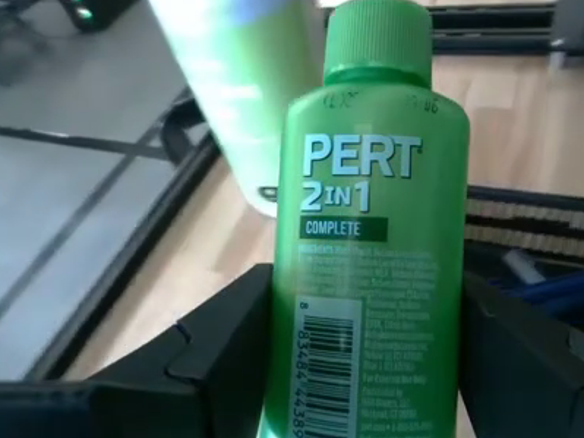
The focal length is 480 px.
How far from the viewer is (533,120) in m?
0.427

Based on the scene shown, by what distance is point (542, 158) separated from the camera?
396 millimetres

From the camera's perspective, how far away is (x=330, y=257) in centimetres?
8.8

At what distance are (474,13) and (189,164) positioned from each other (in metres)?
0.365

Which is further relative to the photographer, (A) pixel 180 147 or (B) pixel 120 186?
(B) pixel 120 186

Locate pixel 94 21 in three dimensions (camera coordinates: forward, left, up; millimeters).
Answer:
(3201, 1317, 1322)

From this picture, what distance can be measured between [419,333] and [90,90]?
116.59 inches

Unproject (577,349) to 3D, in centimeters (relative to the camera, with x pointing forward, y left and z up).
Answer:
(6.6, -4.1, -1.9)

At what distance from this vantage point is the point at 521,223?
323mm

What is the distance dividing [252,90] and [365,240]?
0.258m

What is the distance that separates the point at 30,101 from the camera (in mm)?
2799

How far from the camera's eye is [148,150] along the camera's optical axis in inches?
84.57

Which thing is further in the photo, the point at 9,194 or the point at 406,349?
the point at 9,194

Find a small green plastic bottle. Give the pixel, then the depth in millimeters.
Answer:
(366, 224), 86 millimeters

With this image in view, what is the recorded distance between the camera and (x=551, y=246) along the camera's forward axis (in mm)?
323

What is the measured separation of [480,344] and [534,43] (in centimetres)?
50.0

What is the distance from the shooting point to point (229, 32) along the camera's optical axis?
0.293 m

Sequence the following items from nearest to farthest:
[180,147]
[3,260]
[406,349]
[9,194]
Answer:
[406,349], [180,147], [3,260], [9,194]
